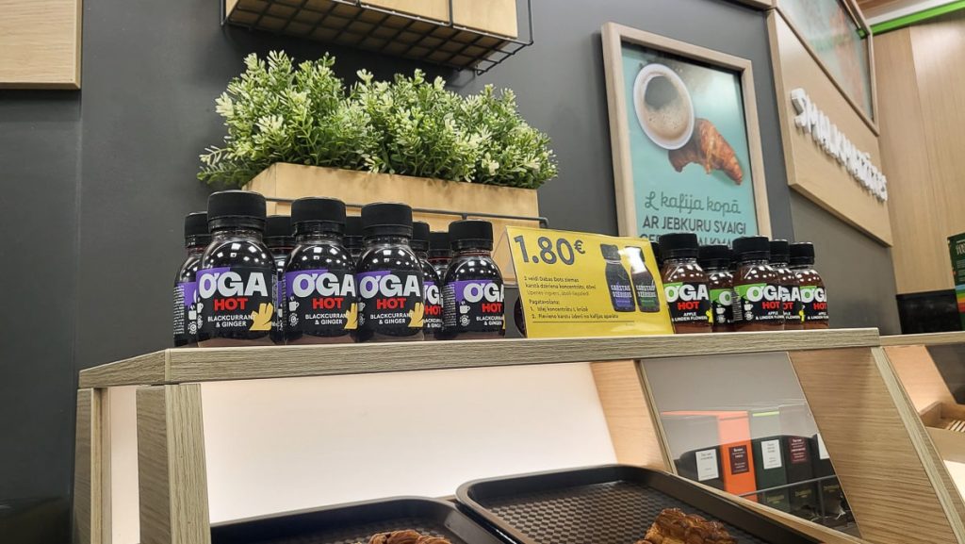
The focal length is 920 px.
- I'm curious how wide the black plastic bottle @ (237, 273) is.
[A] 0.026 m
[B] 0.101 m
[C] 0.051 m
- C
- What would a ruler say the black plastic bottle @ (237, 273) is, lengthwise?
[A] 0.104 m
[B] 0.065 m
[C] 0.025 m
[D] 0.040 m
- A
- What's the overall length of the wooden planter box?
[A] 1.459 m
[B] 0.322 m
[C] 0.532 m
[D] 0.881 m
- B
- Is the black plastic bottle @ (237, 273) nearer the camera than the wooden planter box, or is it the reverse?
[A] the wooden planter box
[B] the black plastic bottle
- B
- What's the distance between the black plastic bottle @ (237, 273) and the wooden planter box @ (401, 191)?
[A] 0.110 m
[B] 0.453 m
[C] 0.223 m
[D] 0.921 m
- B
